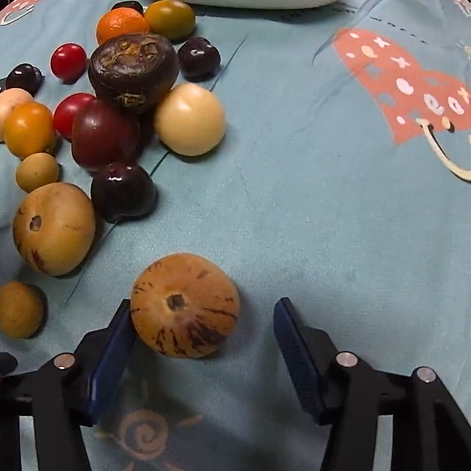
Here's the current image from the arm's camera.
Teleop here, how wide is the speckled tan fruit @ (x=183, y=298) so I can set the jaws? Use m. 0.038 m wide.
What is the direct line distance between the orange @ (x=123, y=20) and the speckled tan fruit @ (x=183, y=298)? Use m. Best guess: 0.201 m.
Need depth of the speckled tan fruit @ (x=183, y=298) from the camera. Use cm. About 9.5 cm.
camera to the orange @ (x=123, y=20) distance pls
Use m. Around 0.165 m.
